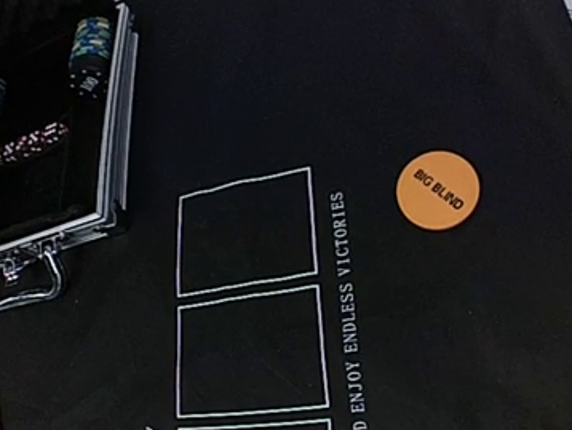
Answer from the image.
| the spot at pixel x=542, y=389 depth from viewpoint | 24.4 centimetres |
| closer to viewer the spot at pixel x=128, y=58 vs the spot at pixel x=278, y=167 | the spot at pixel x=278, y=167 |
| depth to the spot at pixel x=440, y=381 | 26.6 centimetres |
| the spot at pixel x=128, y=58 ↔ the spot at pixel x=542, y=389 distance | 38.4 centimetres |
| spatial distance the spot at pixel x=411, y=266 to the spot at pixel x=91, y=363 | 22.4 centimetres |
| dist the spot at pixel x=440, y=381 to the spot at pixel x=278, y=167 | 16.7 centimetres |
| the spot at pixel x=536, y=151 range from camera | 28.8 centimetres |
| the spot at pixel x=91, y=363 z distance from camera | 35.1 centimetres |
